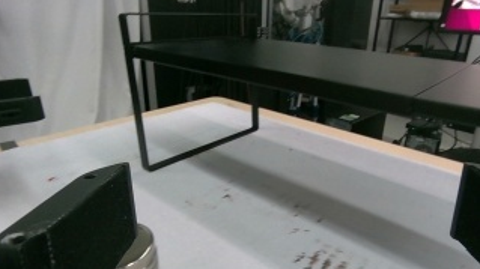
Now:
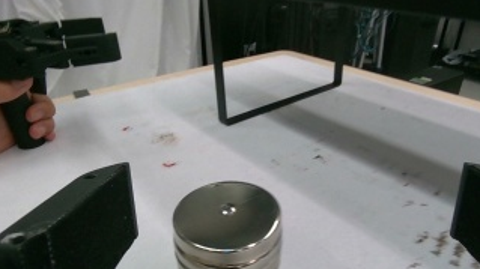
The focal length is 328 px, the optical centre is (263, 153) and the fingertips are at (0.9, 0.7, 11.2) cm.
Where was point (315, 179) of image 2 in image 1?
[220, 215]
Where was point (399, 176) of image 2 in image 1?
[291, 208]
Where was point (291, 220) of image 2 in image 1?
[194, 251]
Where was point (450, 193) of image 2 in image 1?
[330, 220]
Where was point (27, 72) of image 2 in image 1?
out of view
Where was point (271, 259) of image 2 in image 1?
out of view
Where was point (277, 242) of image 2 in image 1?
[152, 261]
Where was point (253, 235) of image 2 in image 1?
[130, 258]
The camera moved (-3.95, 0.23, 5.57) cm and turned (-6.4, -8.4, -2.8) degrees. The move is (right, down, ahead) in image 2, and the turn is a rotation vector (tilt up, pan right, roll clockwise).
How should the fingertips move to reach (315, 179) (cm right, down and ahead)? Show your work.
In image 1: (220, 215)
Lens distortion: small
Corrected for the turn = (220, 215) rotated by (6.4, 8.4, 2.8) degrees = (267, 176)
Disparity in x = 267 - 315 = -48 px
Pixels from centre = 267 - 263 = 4 px
Depth = (focal length × move right - pixels from centre × move ahead) / disparity = (328 × (-3.95) - 4 × 5.57) / (-48) = (-1295.6 - 22.28) / (-48) = -1317.88 / (-48) = 27.5 cm
Right of the camera = (x - centre x) × depth / focal length = (315 - 263) × 27.5 / 328 = 4.4 cm
Down from the camera = (y - centre y) × depth / focal length = (179 - 153) × 27.5 / 328 = 2.2 cm
From the fingertips = (right, down, depth) - fingertips = (4.4, 2.2, 27.5) - (0.9, 0.7, 11.2) = (3.5, 1.5, 16.3) cm
Is that point where the fingertips would close? no
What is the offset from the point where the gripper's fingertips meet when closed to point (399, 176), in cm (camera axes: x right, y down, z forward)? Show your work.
In image 1: (291, 208)
Lens distortion: small
Corrected for the turn = (291, 208) rotated by (6.4, 8.4, 2.8) degrees = (338, 174)
Disparity in x = 338 - 399 = -61 px
Pixels from centre = 338 - 263 = 75 px
Depth = (focal length × move right - pixels from centre × move ahead) / disparity = (328 × (-3.95) - 75 × 5.57) / (-61) = (-1295.6 - 417.75) / (-61) = -1713.35 / (-61) = 28.1 cm
Right of the camera = (x - centre x) × depth / focal length = (399 - 263) × 28.1 / 328 = 11.7 cm
Down from the camera = (y - centre y) × depth / focal length = (176 - 153) × 28.1 / 328 = 2.0 cm
From the fingertips = (right, down, depth) - fingertips = (11.7, 2.0, 28.1) - (0.9, 0.7, 11.2) = (10.8, 1.3, 16.9) cm
Is that point where the fingertips would close? no
